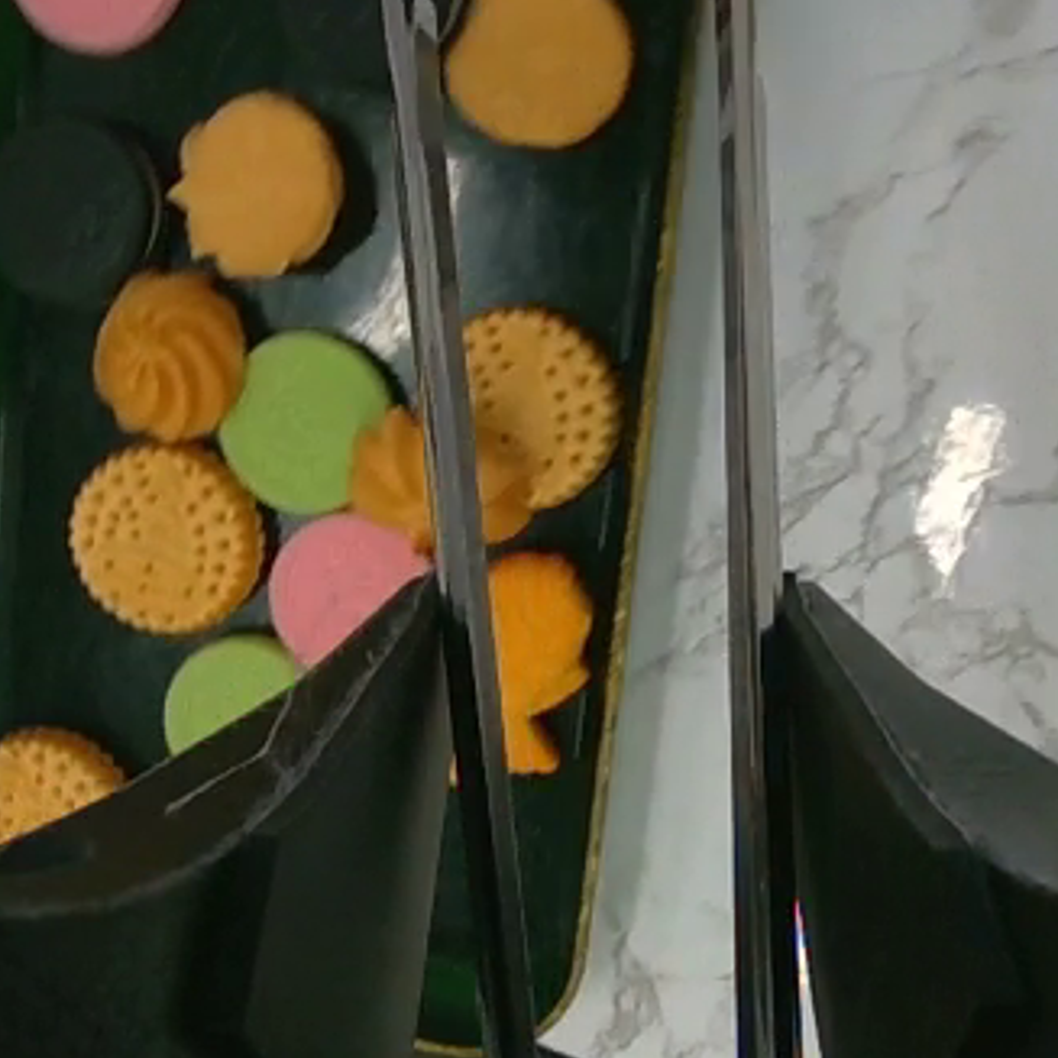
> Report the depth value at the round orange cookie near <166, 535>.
31 centimetres
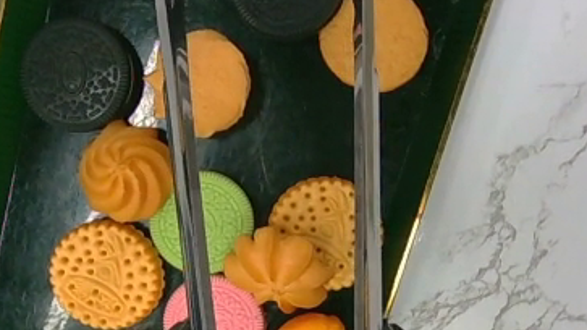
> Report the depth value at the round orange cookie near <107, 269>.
27 centimetres
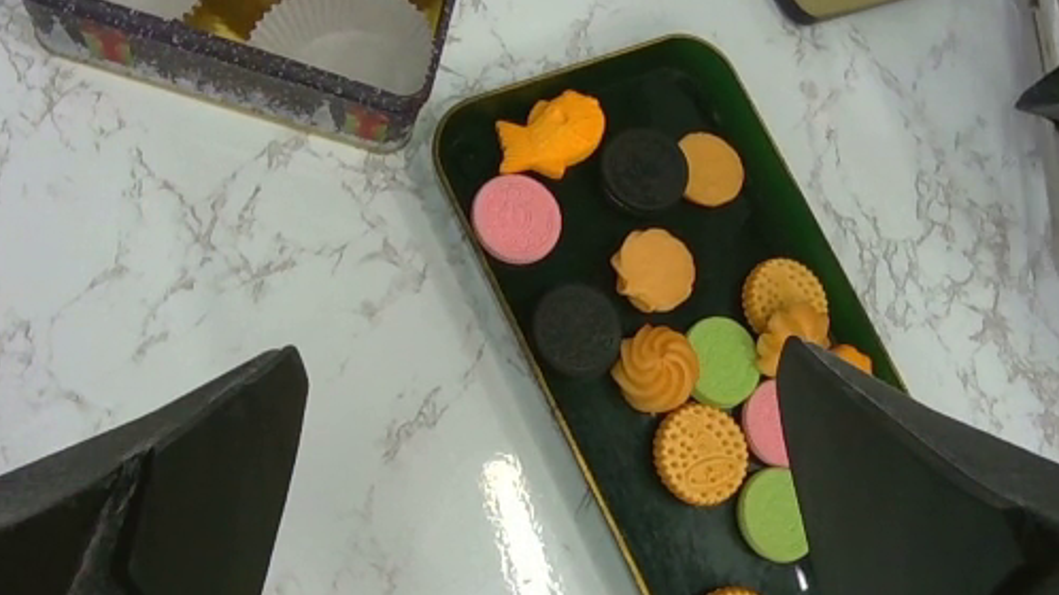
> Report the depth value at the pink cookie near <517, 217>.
40 centimetres
